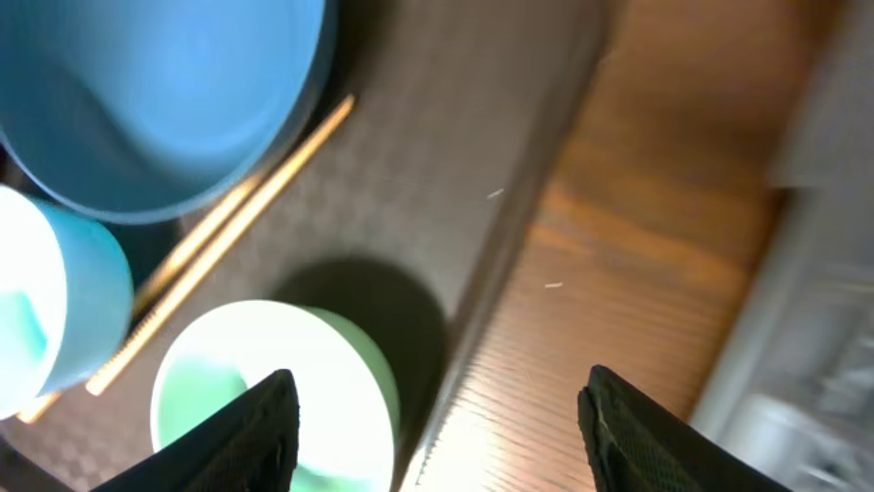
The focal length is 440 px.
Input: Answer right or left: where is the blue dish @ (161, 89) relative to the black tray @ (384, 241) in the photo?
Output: left
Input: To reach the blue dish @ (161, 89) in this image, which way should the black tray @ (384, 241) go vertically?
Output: up
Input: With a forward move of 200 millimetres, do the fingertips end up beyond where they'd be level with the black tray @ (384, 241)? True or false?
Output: True
